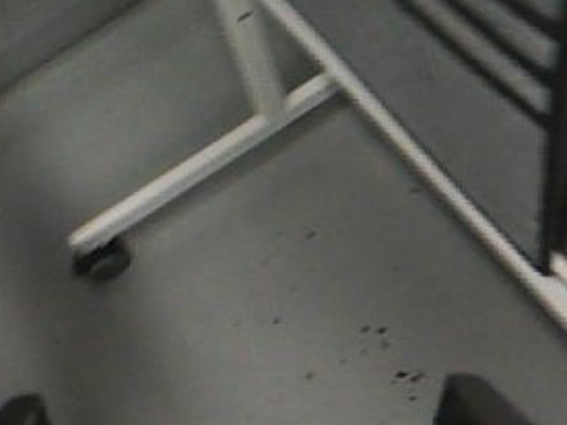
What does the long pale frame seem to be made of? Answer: Painted metal
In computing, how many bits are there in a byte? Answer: Eight bits
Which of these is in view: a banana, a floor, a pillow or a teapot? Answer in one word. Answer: Floor
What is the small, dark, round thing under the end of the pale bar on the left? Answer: It is a caster wheel.
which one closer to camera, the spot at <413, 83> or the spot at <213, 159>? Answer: the spot at <413, 83>
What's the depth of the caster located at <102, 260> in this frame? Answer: 118.3 centimeters
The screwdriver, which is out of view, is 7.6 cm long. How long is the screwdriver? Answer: 7.6 cm
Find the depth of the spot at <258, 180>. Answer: 121.3 centimeters
